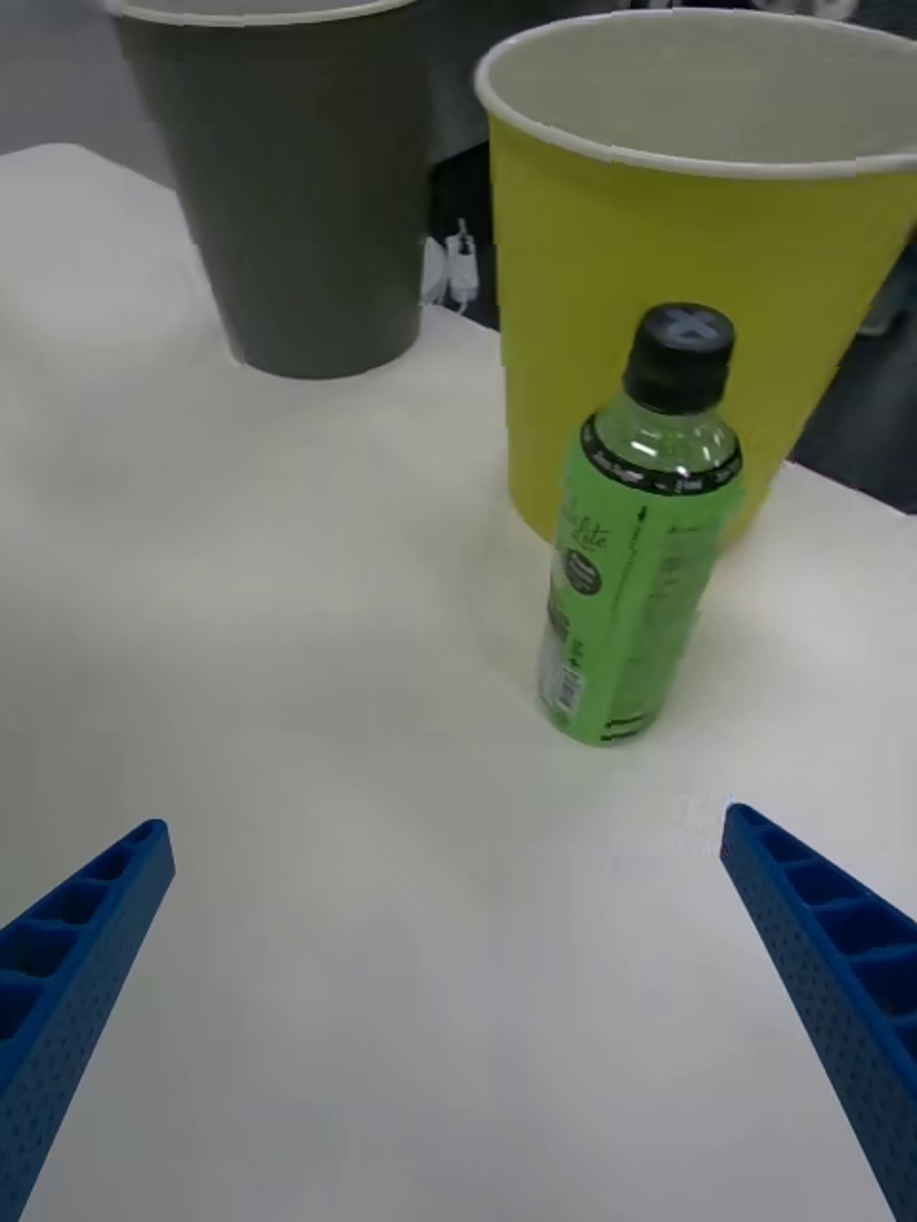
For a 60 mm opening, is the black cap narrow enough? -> Yep.
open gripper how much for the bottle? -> 58 mm.
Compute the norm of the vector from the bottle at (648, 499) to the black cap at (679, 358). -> 45 mm.
